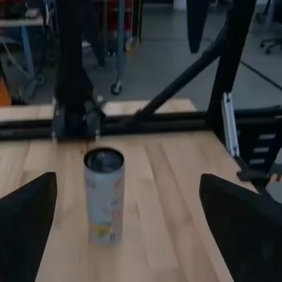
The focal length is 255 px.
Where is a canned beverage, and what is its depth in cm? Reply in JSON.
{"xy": [104, 195], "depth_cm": 33.6}
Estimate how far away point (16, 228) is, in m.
0.067
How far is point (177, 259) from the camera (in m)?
0.385
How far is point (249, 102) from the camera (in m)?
2.566
